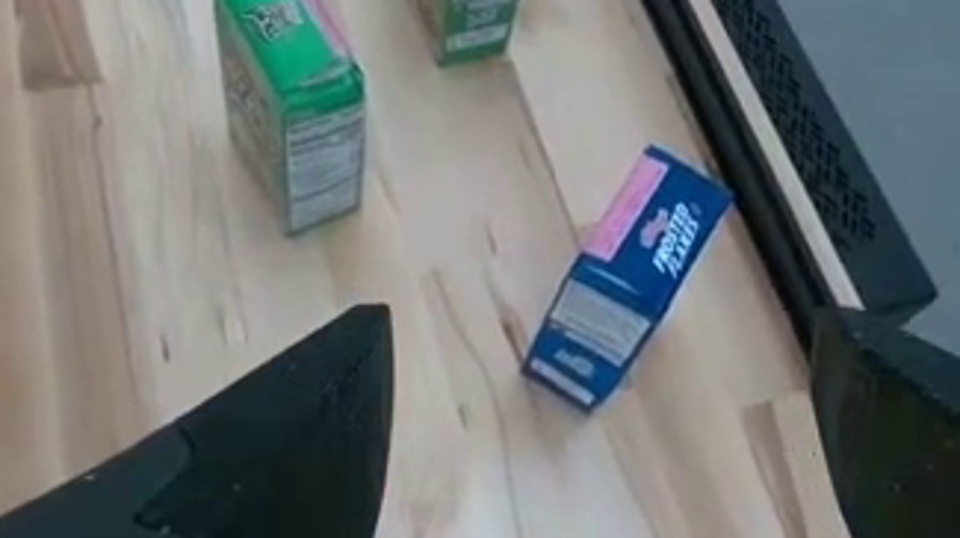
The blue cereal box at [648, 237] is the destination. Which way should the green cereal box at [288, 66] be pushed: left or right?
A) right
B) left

A)

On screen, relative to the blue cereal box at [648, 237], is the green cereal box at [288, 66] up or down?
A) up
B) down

A)

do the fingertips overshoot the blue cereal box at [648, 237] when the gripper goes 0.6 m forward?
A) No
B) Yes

B)

